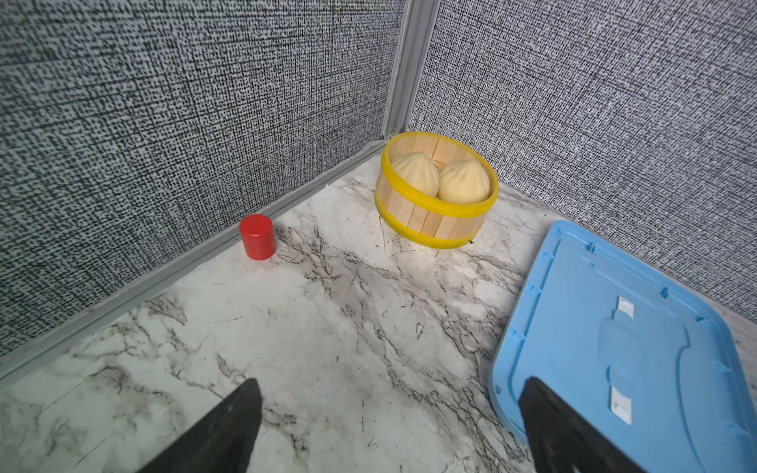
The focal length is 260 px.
- To move the red cup farther from the middle of the picture, which way would it have to go, right or left?
- Left.
- In which direction, leftward or rightward from the camera, would a sideways sweep of the blue lid bring it into contact with the red cup?
- Leftward.
- Of the two sideways gaps around the blue lid, is the gap to the left border the smaller one?
- No.
- With a gradient filter shading the lower part of the frame, which of the red cup or the blue lid receives heavier shading?
- The blue lid.
